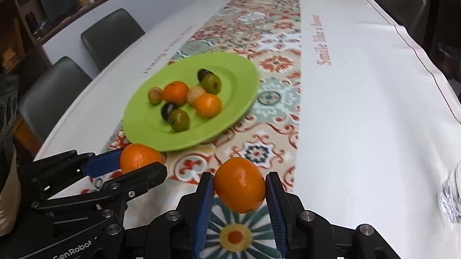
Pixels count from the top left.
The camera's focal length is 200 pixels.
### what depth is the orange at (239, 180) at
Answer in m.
0.11 meters

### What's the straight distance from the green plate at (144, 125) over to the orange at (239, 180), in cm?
22 centimeters

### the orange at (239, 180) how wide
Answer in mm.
29 millimeters

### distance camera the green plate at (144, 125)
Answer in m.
0.27 meters

